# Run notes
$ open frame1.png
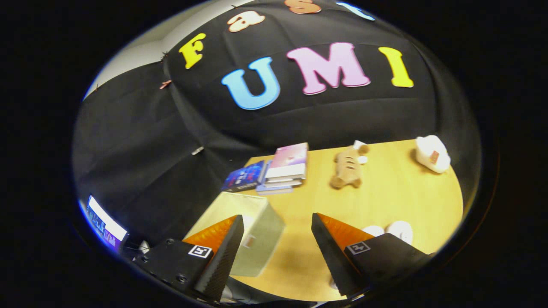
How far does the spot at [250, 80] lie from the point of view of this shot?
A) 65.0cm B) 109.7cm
A)
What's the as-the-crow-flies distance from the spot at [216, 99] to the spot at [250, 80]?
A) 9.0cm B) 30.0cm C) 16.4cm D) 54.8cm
B)
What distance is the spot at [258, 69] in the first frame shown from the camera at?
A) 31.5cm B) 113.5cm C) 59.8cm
C)
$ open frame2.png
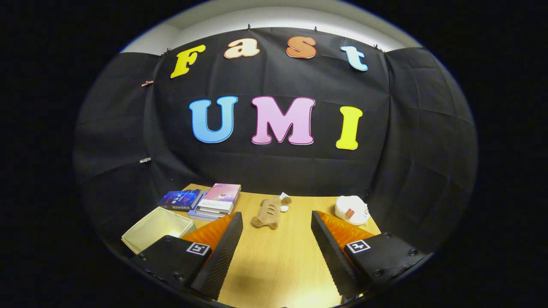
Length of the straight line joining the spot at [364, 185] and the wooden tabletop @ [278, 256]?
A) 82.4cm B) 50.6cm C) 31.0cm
A)
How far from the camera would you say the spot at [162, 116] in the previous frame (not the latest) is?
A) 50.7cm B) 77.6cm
B)
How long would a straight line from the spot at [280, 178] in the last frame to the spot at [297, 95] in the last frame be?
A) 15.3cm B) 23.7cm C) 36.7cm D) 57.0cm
D)
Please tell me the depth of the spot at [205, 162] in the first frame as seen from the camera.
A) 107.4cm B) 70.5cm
A)
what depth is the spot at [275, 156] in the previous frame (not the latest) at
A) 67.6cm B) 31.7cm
A)
